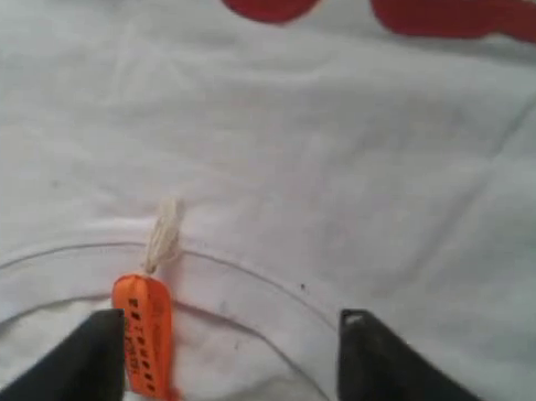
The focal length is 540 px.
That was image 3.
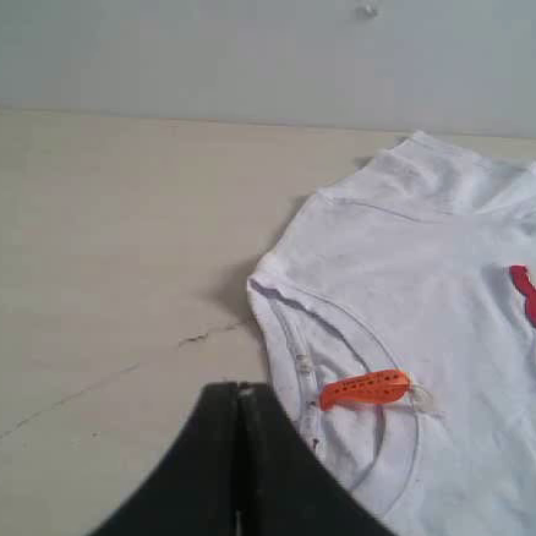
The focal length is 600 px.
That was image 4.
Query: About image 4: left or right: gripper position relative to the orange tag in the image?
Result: left
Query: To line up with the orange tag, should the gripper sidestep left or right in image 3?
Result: left
